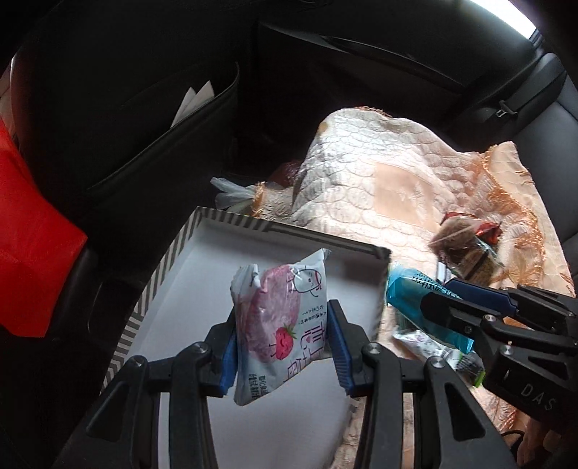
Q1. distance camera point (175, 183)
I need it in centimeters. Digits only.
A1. 29.1

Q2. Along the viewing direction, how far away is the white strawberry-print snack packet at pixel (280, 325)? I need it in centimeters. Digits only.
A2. 8.6

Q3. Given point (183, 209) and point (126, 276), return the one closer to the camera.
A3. point (126, 276)

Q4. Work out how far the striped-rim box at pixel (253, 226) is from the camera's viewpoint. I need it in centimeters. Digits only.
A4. 23.9

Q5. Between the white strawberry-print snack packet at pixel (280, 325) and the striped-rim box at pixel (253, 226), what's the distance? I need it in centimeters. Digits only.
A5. 16.6

